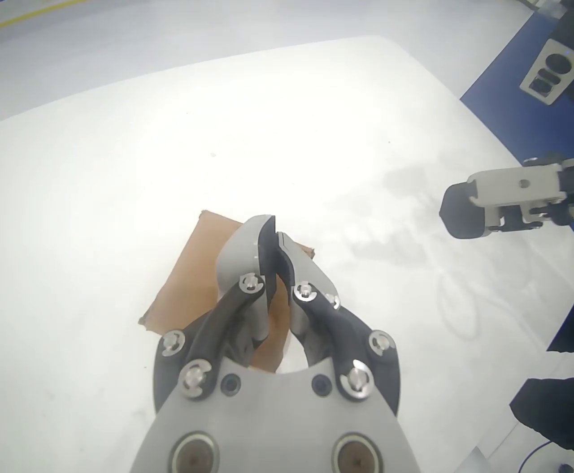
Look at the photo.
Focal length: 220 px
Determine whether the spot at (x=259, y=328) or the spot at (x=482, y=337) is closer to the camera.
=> The spot at (x=259, y=328)
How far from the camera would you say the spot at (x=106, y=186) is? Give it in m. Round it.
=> 0.23 m
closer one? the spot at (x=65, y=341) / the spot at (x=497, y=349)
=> The spot at (x=65, y=341)
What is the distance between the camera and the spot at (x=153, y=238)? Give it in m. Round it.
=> 0.22 m
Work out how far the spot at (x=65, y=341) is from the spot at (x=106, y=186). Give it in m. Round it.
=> 0.16 m
